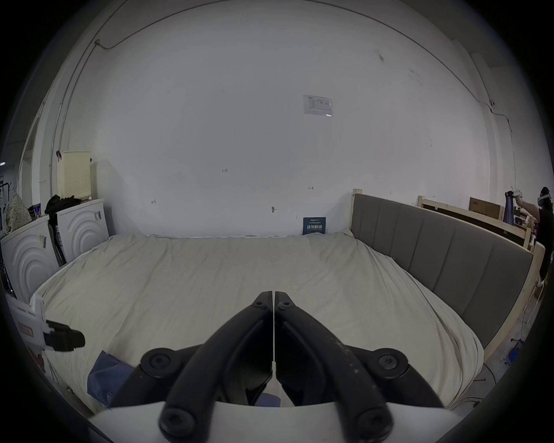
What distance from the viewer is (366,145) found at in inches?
42.71

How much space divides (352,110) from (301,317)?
143.2 cm

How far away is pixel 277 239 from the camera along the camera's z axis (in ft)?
3.577

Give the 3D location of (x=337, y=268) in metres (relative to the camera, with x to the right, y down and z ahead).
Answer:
(0.264, 0.203, 0.675)

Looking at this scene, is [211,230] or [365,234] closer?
[365,234]

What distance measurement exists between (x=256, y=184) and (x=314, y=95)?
2.675 feet

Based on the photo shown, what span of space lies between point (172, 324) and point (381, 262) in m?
0.844

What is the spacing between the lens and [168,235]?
1.156 metres

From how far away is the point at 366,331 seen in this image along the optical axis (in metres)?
0.345

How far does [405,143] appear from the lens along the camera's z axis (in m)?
1.078

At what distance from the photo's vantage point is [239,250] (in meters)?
0.884

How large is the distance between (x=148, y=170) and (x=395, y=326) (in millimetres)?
1698

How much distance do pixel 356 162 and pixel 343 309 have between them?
1.071m

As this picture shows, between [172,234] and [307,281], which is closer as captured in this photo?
[307,281]

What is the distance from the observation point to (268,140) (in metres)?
1.043

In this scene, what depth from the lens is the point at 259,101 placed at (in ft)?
3.152

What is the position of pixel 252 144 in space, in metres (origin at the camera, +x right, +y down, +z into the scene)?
(-0.172, -0.533, 1.044)

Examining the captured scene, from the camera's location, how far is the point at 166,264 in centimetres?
66.9

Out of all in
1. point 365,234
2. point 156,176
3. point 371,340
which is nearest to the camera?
point 371,340

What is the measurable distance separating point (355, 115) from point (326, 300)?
1.303 meters

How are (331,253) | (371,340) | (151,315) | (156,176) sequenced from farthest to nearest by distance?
1. (156,176)
2. (331,253)
3. (151,315)
4. (371,340)

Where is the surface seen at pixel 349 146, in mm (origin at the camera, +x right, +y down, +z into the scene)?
(552, -575, 1083)
